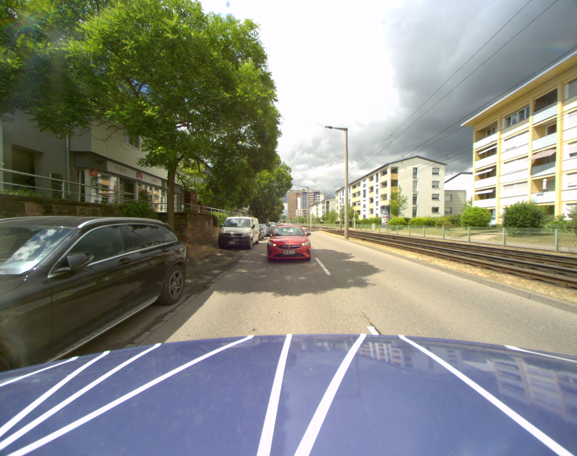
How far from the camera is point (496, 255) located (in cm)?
1026

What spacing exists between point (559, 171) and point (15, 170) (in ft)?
117

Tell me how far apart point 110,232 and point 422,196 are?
5237cm

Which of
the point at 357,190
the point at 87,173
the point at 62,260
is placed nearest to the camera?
the point at 62,260

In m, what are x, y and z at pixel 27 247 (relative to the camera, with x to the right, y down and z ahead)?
(-2.90, 0.21, 2.45)

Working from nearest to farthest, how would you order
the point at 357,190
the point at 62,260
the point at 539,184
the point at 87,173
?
the point at 62,260 → the point at 87,173 → the point at 539,184 → the point at 357,190

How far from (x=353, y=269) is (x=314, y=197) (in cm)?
4299

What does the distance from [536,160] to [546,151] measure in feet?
4.94

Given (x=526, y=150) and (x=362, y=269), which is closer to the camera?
(x=362, y=269)

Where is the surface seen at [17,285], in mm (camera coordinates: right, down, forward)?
(-2448, 517, 2001)

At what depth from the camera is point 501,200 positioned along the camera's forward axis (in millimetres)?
25445

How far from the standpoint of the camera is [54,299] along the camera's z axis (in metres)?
2.10

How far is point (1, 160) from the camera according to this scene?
22.4ft

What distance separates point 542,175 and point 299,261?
27.4 metres

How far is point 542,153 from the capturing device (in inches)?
800

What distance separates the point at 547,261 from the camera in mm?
9355

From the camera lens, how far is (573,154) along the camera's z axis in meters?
18.6

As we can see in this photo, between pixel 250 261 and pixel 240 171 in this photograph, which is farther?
pixel 250 261

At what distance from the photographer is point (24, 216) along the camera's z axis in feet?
13.4

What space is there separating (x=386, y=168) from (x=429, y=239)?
105 ft

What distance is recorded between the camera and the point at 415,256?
1034cm

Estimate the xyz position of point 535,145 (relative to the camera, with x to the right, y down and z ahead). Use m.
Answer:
(24.32, -8.07, 21.23)

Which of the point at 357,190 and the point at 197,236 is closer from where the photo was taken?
the point at 197,236
